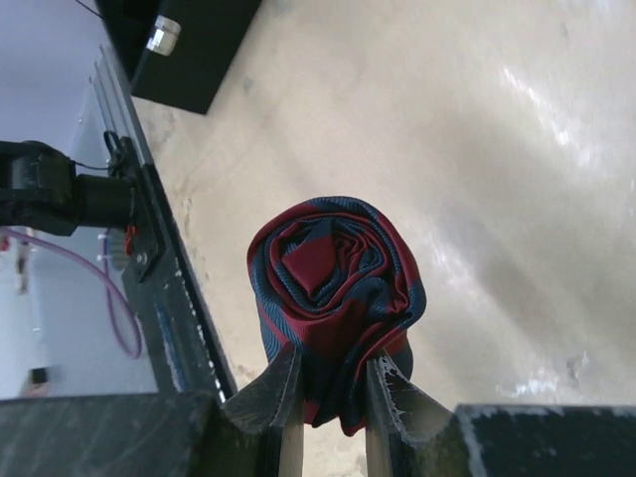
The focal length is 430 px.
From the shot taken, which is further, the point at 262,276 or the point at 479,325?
the point at 479,325

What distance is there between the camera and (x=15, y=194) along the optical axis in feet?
1.438

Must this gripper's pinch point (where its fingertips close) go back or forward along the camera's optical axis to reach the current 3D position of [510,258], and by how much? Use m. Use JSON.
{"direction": "forward", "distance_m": 0.071}

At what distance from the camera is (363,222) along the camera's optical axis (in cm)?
16.0

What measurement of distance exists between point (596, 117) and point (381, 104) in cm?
13.2

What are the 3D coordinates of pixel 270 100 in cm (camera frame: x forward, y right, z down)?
(37.4, -4.0, -11.8)

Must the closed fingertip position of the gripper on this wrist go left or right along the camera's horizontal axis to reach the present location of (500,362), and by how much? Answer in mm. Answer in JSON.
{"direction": "right", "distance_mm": 88}

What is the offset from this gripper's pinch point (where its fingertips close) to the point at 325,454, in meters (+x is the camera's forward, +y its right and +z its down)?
(0.160, -0.001, 0.117)

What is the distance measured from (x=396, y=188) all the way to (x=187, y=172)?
285 millimetres

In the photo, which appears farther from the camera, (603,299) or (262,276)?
(603,299)

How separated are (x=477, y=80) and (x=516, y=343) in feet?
0.469

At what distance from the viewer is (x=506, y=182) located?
0.722 feet

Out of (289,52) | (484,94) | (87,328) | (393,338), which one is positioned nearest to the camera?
(393,338)

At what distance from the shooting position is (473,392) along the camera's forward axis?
0.227 metres

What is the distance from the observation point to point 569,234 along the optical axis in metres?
0.196

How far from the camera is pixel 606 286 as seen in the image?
18.4cm

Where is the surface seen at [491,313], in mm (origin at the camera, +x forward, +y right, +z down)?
(222, 92, 40)

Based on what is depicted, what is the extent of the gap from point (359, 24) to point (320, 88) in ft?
0.173

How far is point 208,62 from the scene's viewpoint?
41.0cm

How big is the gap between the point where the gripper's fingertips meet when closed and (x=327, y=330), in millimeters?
24

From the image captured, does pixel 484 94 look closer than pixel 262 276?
No

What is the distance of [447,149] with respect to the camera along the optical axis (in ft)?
0.809

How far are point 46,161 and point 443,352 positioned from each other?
0.444 metres

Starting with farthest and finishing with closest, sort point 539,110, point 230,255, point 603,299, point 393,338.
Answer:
1. point 230,255
2. point 539,110
3. point 603,299
4. point 393,338

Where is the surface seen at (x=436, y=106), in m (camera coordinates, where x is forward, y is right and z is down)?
(0.253, 0.071, -0.078)

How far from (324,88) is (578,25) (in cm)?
17.5

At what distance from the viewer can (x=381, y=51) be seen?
0.942 feet
